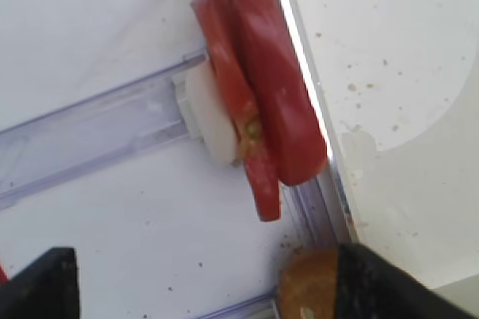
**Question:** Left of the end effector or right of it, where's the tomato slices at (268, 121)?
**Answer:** right

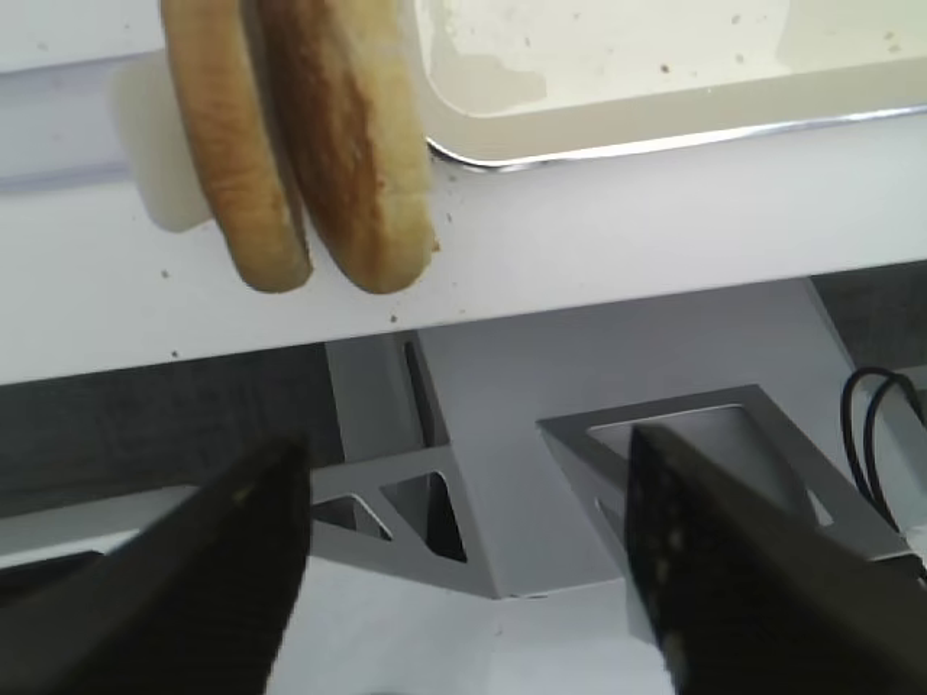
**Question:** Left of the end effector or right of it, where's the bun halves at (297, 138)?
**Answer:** left

